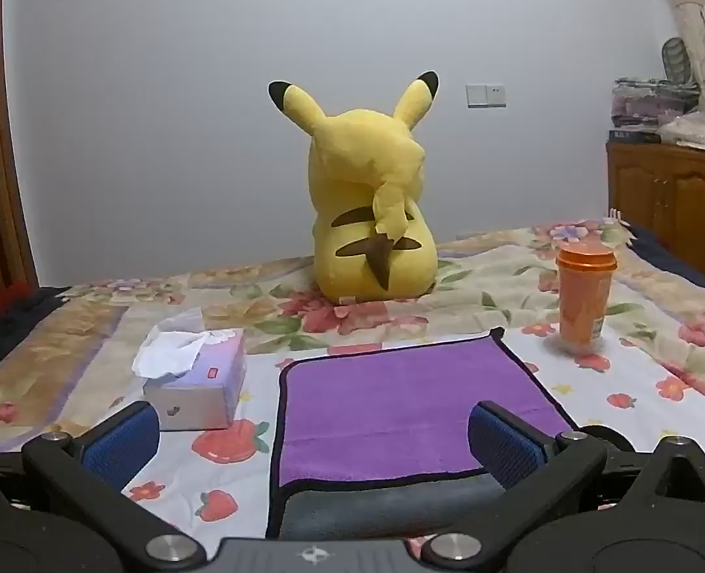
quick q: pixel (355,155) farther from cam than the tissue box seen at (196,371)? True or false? True.
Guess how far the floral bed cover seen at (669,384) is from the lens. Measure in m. Approximately 0.487 m.
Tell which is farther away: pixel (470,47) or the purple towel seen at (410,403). Pixel (470,47).
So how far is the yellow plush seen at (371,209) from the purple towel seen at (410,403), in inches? Approximately 17.8 in.
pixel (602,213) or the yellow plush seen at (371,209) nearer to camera The yellow plush seen at (371,209).
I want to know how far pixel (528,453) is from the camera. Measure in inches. Approximately 4.2 in.
